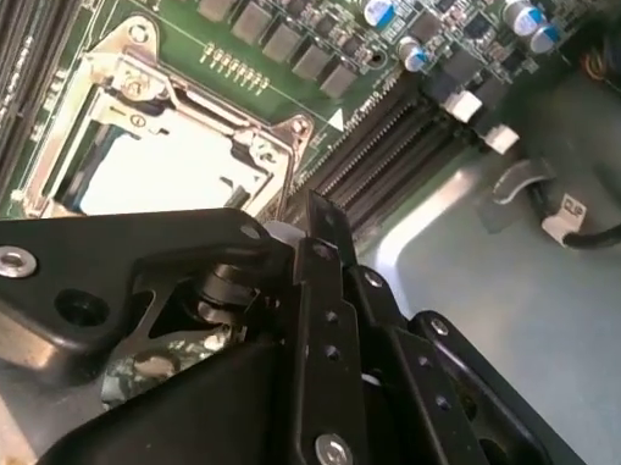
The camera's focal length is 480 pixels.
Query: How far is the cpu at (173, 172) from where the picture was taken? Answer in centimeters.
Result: 15.8
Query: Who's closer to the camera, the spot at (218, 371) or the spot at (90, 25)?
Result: spot at (218, 371)
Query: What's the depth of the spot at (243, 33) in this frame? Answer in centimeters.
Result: 13.1
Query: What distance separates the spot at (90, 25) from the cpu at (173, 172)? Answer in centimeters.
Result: 4.9
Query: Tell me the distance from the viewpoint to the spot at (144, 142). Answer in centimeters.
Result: 15.0
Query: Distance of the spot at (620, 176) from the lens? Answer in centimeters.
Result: 13.5
